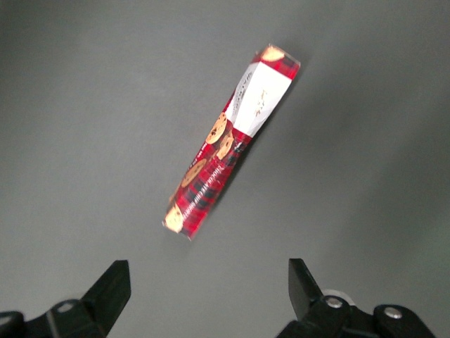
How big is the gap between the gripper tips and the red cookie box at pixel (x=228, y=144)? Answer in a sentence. Right now, the red cookie box at pixel (x=228, y=144) is 7 inches from the gripper tips.
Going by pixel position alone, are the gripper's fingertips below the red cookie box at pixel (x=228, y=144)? Yes.
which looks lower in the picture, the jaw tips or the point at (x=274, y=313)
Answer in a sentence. The point at (x=274, y=313) is lower in the picture.
